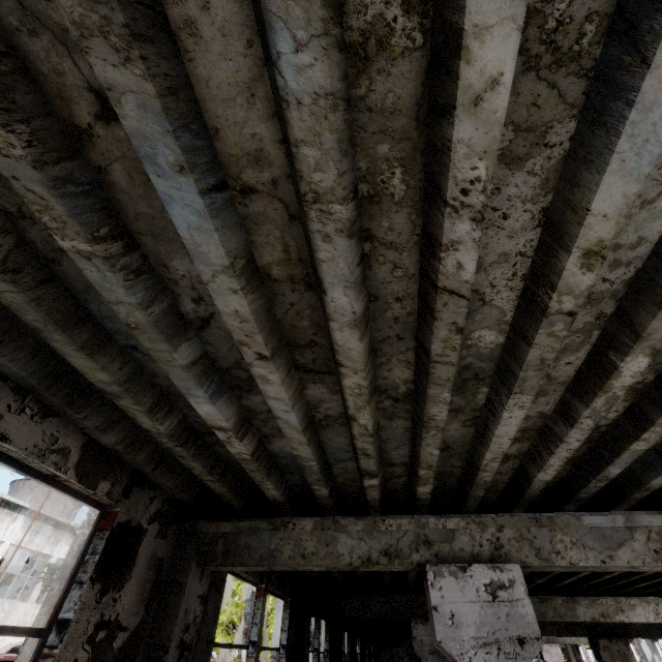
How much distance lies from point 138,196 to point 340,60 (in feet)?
3.16

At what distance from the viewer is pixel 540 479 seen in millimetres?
3041

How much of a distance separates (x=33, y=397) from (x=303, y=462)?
2010 millimetres

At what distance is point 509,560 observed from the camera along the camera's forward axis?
3.12m

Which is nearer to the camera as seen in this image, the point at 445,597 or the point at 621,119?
the point at 621,119

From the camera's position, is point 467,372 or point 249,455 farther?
point 249,455

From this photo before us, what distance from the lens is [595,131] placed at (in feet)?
3.68

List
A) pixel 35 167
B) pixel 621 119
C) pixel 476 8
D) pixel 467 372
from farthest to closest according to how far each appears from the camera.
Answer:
pixel 467 372, pixel 35 167, pixel 621 119, pixel 476 8

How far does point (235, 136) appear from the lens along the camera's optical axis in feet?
4.02

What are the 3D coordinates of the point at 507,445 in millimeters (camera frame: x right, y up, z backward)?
(1373, -890, -2576)

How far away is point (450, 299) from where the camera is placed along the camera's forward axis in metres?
1.55

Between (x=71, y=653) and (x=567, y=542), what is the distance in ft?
13.5

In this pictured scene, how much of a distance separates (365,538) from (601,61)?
3.79 meters

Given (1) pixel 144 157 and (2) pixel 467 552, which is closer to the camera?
(1) pixel 144 157

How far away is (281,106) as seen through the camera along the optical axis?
3.37ft

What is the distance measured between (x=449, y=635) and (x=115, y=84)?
4045mm

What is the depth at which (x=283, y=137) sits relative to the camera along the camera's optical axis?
1184mm

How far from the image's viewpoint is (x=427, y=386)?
204cm

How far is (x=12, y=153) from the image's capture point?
113cm

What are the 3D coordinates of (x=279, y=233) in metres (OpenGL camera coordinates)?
(-0.23, 0.44, -1.51)

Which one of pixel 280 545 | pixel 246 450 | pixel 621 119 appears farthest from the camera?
pixel 280 545

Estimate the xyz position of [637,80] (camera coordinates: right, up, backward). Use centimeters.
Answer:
(89, 73, -97)

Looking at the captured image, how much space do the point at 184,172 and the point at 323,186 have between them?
0.49m
